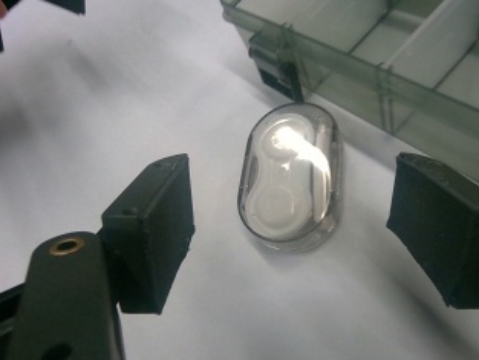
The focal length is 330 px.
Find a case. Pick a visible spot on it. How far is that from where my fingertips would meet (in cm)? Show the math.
Where the fingertips would meet: at (295, 203), depth ≈ 11.2 cm
Case: at (290, 176), depth ≈ 13.2 cm
Forward = object depth - fingertip depth = 13.2 - 11.2 = 2.0 cm
Right of the fingertips ≈ 0.0 cm
Down from the fingertips ≈ -0.9 cm
Straight-line distance = √(forward² + right² + down²) = √(2.0² + 0.0² + (-0.9)²) = 2.2 cm
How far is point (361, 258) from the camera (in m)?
0.13
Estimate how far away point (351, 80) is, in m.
0.13
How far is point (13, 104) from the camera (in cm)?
27.3
